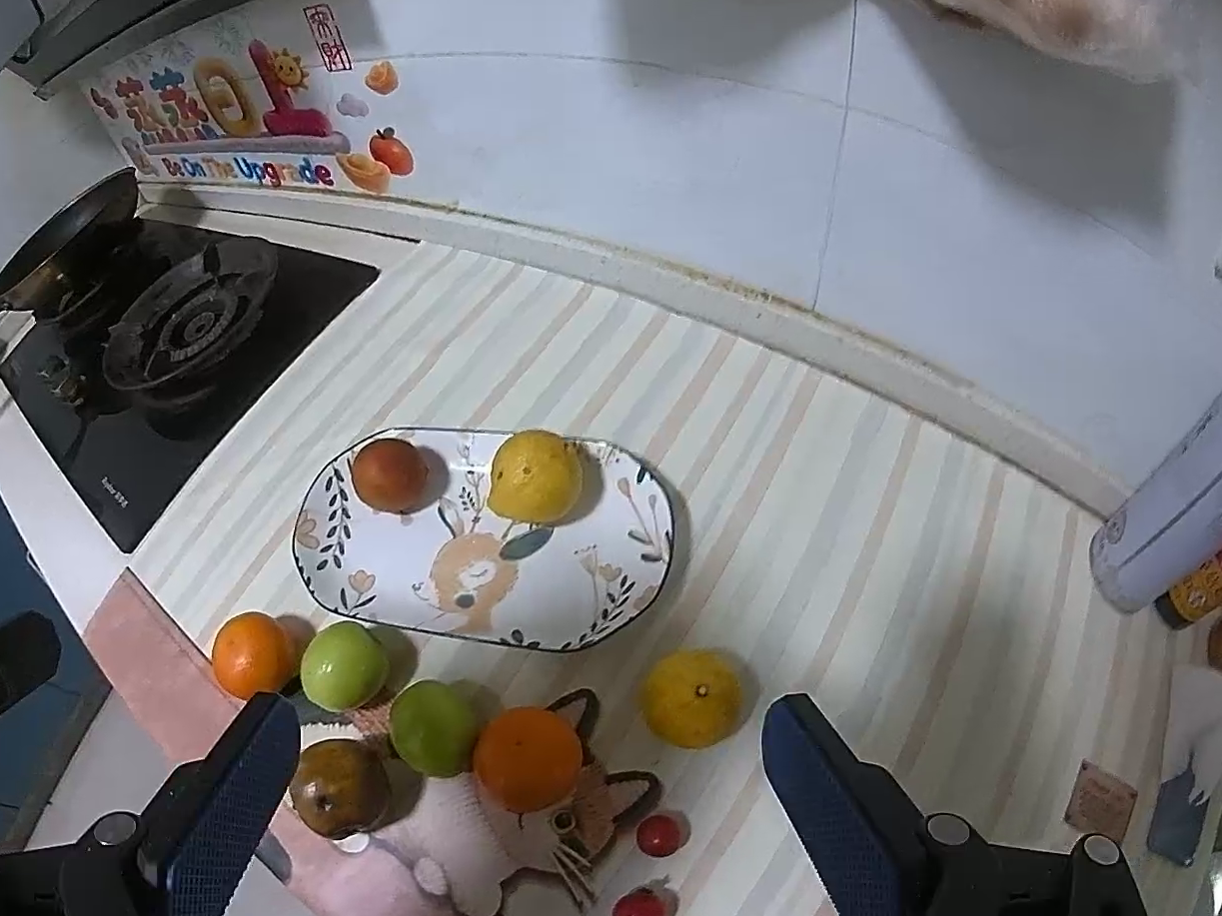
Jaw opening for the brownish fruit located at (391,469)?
Approx. 5.5 cm
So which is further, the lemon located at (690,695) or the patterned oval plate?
The patterned oval plate
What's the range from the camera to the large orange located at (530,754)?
Approx. 32.8 cm
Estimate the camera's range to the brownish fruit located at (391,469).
Approx. 42.5 cm
